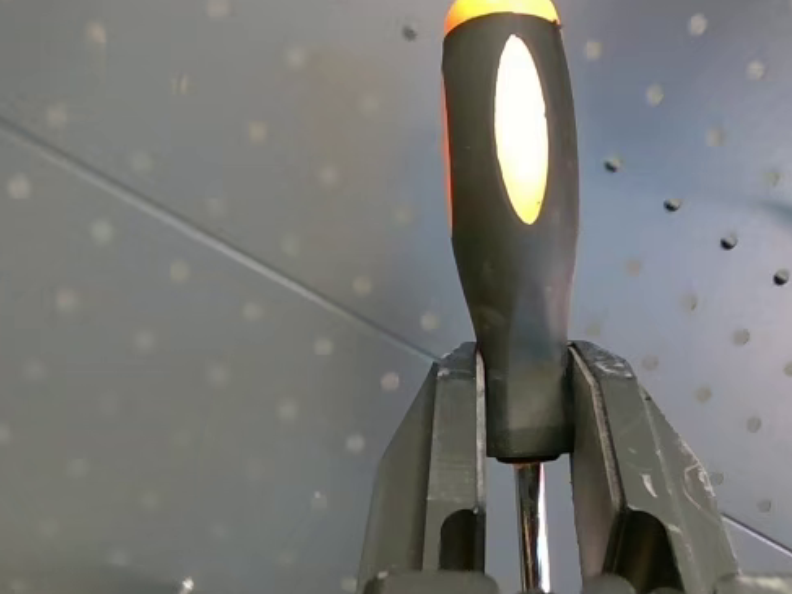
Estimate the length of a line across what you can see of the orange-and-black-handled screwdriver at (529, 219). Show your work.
Physical span: about 2.3 cm
Edges: (451, 223), (578, 217)
Apparent span = sqrt((578 - 451)^2 + (223 - 217)^2) = 127 px
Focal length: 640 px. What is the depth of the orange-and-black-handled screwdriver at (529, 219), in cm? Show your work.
Depth = focal length * physical span / apparent span = 640 * 2.3 / 127 = 11.6 cm
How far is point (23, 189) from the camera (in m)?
0.181
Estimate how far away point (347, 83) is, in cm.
18.6
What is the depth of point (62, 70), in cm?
17.5
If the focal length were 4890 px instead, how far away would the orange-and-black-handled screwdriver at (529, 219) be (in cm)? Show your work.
Depth = focal length * physical span / apparent span = 4890 * 2.3 / 127 = 88.6 cm
